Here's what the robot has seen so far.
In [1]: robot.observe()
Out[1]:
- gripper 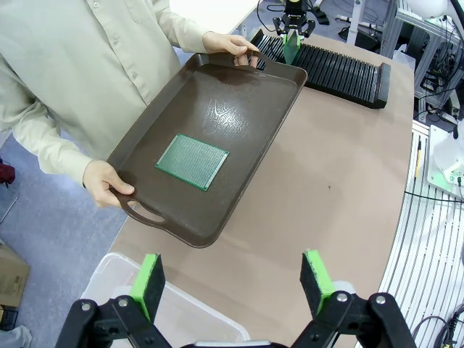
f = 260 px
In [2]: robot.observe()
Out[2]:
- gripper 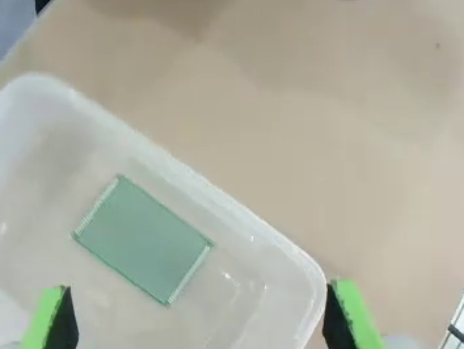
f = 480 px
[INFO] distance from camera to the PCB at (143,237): 0.461 metres
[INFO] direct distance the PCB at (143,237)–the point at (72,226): 0.072 metres
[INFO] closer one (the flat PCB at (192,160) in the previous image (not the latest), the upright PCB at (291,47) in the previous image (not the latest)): The flat PCB
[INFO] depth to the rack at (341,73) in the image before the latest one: 0.695 metres
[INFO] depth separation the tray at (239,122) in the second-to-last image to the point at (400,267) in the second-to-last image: 0.085 metres
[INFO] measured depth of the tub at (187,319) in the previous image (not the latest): 0.488 metres
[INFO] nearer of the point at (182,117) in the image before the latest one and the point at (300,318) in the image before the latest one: The point at (300,318) in the image before the latest one
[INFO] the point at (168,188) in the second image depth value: 0.472 metres
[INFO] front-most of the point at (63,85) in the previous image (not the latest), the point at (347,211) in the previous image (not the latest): The point at (63,85) in the previous image (not the latest)
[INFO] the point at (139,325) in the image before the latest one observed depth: 0.084 metres
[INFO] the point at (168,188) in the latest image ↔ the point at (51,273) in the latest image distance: 0.146 metres
